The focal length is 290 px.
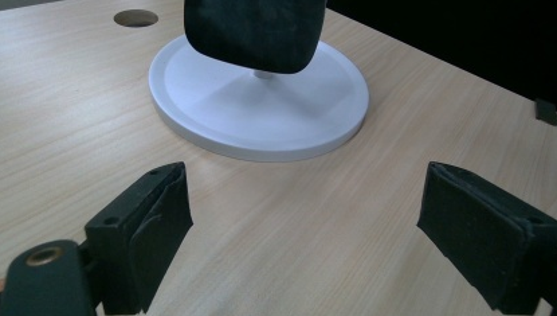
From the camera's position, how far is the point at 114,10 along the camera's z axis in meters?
0.353

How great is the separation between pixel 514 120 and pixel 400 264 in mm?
242

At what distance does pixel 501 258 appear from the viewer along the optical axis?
0.068 meters

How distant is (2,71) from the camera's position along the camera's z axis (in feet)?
0.823

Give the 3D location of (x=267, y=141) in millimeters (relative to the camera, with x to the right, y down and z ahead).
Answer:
(-8, -12, 221)

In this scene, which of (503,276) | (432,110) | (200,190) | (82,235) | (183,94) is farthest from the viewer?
(432,110)

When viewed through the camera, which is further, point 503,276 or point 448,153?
point 448,153

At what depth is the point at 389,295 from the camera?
0.167 metres

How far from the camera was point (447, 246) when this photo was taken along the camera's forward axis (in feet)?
0.281

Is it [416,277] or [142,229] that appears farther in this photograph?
[416,277]

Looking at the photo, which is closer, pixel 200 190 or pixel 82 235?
pixel 82 235

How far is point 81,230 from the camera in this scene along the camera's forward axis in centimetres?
16.8

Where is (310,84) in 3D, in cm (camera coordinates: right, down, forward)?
(3.1, -7.2, 28.3)

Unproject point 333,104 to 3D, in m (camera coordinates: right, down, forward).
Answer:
(0.050, -0.049, 0.266)

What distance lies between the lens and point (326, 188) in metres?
0.213

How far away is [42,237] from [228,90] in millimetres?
168

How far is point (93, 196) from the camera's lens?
184 millimetres

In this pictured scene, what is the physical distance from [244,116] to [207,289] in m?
0.134

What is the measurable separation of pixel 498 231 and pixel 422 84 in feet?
1.001

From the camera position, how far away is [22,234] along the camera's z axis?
16.2 centimetres

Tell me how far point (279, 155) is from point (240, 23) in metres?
0.094

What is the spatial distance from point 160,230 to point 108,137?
17.3cm

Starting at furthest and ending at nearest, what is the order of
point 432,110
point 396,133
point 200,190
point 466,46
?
1. point 466,46
2. point 432,110
3. point 396,133
4. point 200,190
